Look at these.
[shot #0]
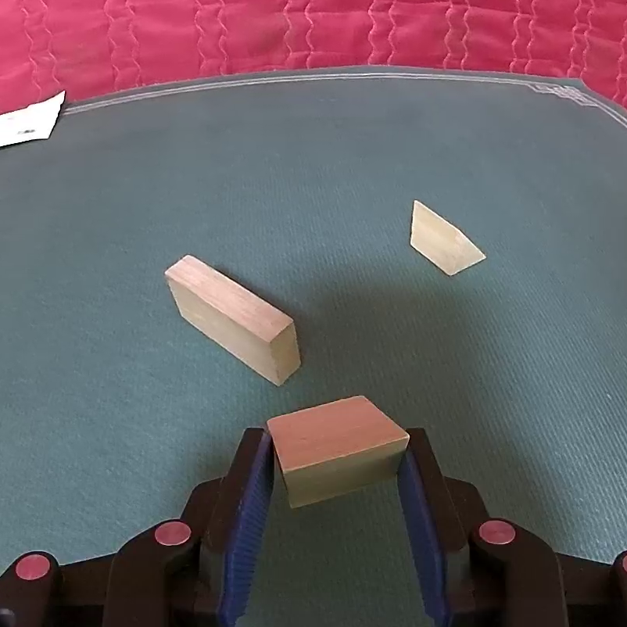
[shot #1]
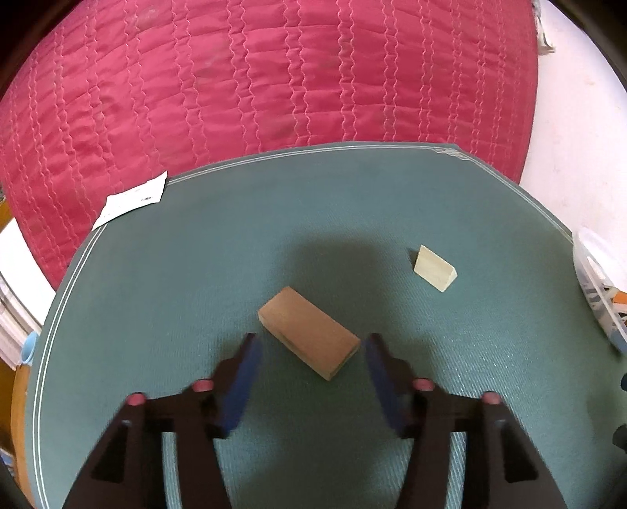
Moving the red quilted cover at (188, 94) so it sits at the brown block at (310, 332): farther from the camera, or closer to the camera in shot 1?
closer

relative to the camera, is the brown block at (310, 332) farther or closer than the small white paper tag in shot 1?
closer

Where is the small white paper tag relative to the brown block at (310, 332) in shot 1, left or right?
left

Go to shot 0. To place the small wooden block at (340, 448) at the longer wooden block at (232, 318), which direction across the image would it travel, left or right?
left

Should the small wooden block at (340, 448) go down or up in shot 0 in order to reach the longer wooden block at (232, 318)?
up

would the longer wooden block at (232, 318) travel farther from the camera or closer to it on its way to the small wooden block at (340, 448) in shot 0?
closer

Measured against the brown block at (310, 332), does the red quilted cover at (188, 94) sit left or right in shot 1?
left

